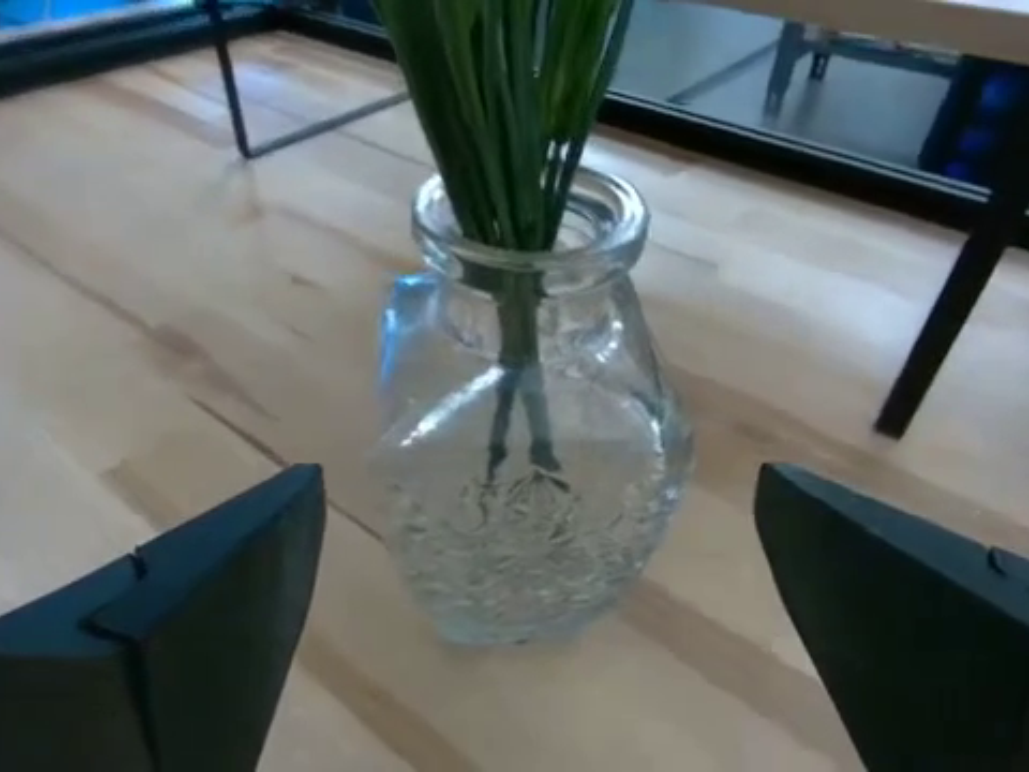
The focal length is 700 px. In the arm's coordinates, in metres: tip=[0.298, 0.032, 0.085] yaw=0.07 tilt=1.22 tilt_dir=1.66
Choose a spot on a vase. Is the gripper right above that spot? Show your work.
Vase: pixel (567, 453)
Where the gripper would land: (549, 755)
Gap right in the picture ≈ 0.004 m
Gap up in the picture ≈ 0.030 m
Picture right, in the arm's axes = (cos(yaw), sin(yaw)) = (cos(0.07), sin(0.07)) = (0.998, 0.070)
Picture up, in the arm's axes = (-sin(yaw), cos(yaw)) = (-0.070, 0.998)
Move = gap right × picture right + gap up × picture up = 0.004 × (0.998, 0.070) + 0.030 × (-0.070, 0.998) = (0.002, 0.030) m
Target = tip + move = (0.298, 0.032) + (0.002, 0.030) = (0.300, 0.062) m
Length of the move = √(0.002² + 0.030²) = 0.030 m
Lined up (within 0.02 m)? 0.030 ≥ 0.02, so no
